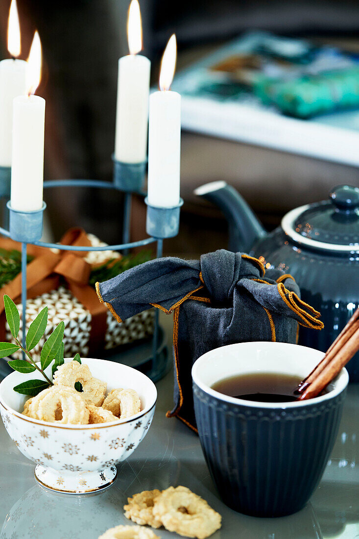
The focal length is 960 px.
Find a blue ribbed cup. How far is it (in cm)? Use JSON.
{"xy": [265, 431], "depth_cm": 55.7}
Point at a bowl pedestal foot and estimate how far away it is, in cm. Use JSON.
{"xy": [75, 480], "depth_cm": 60.8}
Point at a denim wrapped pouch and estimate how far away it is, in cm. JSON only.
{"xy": [210, 307], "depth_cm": 64.1}
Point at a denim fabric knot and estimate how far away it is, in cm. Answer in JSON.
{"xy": [220, 274], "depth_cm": 64.0}
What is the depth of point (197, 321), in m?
0.640
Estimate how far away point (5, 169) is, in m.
0.764
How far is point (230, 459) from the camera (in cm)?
57.4
